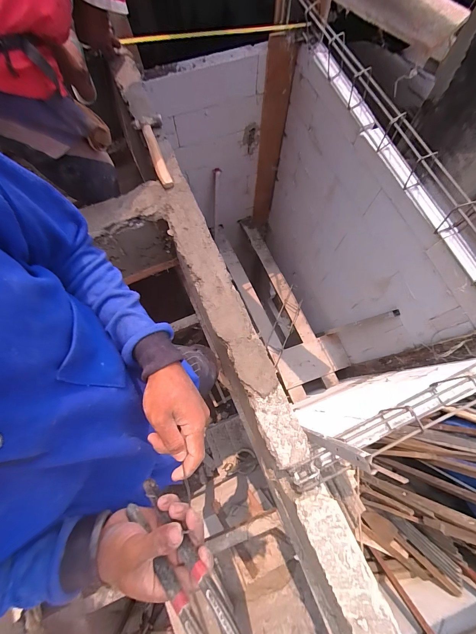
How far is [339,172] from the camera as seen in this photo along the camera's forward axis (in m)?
1.474

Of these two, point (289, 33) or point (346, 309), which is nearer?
point (289, 33)

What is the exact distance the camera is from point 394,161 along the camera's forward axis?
117.4 cm

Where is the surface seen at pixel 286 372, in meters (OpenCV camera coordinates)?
(0.376, 0.426, 2.210)

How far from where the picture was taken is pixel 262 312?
230.9 cm

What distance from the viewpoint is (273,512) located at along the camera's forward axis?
1.172 meters

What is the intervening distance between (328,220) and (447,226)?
80.1 centimetres

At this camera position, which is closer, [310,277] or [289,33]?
[289,33]

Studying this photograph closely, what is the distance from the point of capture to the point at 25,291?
0.224 meters

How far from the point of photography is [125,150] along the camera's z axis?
151.5cm

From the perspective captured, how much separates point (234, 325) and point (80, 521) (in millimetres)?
564

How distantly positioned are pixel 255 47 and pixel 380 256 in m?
1.151

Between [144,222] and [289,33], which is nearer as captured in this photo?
[144,222]

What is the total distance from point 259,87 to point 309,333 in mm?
1598

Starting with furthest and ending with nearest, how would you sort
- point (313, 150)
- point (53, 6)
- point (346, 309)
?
point (346, 309) > point (313, 150) > point (53, 6)

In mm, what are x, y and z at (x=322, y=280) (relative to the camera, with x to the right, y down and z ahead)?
(608, -265, 2055)

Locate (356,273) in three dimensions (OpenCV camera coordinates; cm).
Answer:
(69.3, -25.6, 167.6)

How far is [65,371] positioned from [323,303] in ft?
6.644

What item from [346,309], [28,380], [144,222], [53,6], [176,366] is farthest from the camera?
[346,309]

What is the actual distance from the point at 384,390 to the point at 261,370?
794mm

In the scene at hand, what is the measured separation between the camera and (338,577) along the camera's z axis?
2.172 ft

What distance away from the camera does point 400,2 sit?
749 millimetres

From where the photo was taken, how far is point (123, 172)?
5.228 ft
